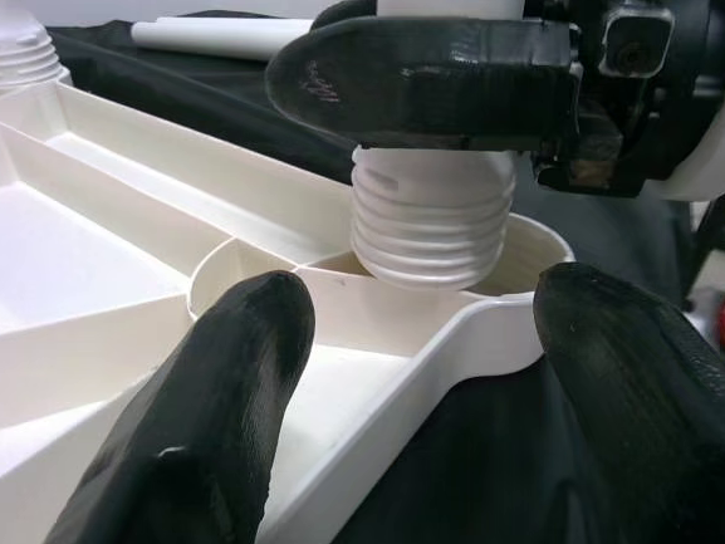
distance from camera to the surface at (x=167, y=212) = 200 mm
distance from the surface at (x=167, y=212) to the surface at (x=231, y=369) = 151 mm
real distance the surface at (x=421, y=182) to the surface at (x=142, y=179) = 212 mm
